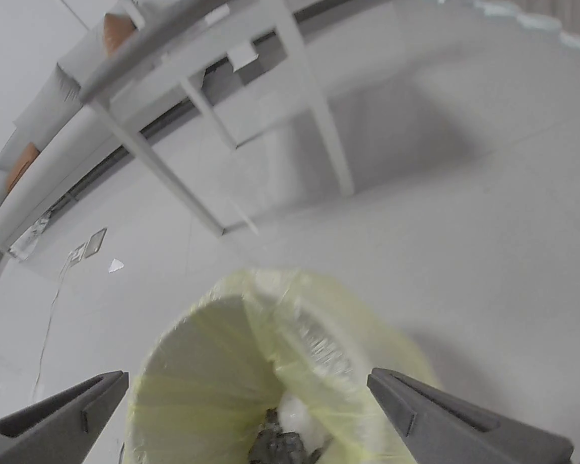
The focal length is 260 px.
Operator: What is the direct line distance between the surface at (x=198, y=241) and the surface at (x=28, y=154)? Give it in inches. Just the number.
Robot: 85.2
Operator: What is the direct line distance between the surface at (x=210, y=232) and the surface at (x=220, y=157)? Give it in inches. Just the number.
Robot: 13.4
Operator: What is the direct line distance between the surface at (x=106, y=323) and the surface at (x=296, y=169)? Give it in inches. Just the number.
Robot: 28.3
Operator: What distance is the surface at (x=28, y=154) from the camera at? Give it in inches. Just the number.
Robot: 57.5
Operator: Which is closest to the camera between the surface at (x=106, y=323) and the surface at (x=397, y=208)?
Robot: surface at (x=397, y=208)
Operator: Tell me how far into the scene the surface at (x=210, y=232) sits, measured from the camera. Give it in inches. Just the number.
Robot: 26.7
